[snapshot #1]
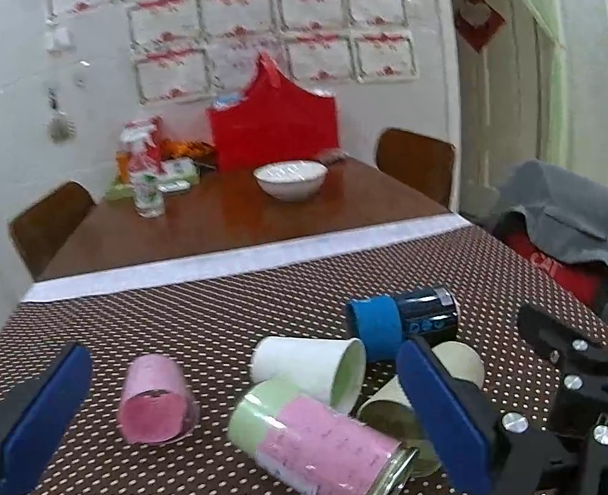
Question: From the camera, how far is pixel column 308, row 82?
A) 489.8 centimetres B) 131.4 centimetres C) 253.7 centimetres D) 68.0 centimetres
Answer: B

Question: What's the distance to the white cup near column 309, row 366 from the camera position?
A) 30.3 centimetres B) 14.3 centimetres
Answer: A

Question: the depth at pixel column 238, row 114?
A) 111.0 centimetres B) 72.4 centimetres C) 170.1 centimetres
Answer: A

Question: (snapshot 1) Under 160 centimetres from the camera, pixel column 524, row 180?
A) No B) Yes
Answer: B

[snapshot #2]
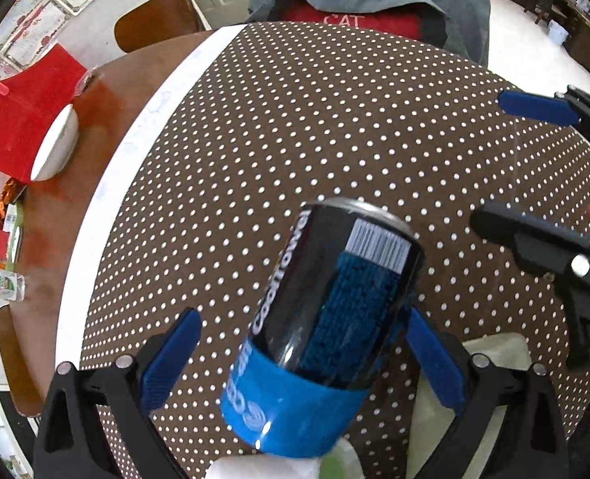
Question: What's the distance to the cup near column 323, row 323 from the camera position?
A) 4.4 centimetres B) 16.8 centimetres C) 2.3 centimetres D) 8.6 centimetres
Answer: D

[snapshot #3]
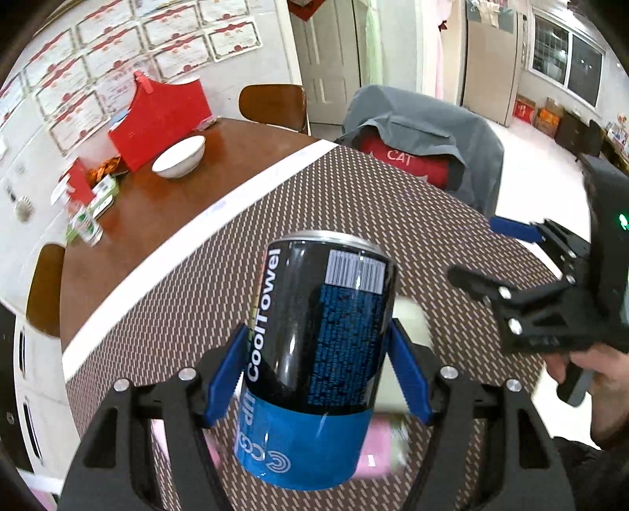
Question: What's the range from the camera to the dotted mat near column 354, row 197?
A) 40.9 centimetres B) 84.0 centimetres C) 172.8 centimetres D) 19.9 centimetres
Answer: A

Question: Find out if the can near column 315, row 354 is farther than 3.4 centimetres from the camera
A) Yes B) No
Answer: A

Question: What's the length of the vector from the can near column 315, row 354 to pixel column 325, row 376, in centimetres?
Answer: 0.9 centimetres

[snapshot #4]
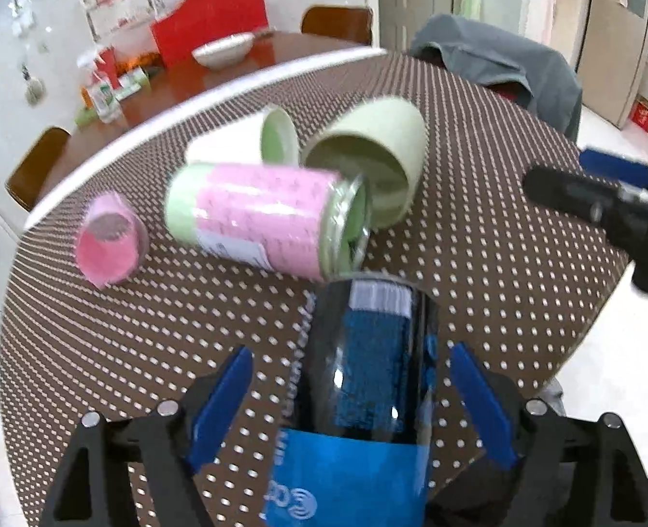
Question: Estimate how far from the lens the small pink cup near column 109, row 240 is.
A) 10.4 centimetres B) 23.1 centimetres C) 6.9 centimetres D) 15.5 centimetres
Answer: B

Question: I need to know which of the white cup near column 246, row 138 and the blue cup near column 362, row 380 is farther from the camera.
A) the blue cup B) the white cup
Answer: B

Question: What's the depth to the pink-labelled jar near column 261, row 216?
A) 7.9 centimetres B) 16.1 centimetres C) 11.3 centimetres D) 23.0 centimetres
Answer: B

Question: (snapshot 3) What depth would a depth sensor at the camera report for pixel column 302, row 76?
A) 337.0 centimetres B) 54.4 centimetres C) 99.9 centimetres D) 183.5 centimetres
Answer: D

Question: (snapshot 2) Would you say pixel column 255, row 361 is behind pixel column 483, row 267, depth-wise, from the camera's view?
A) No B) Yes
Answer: A

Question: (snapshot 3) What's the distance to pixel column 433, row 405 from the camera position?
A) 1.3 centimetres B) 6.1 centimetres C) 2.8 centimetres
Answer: B

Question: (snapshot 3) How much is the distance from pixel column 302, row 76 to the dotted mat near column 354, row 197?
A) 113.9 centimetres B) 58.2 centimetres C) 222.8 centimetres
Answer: C

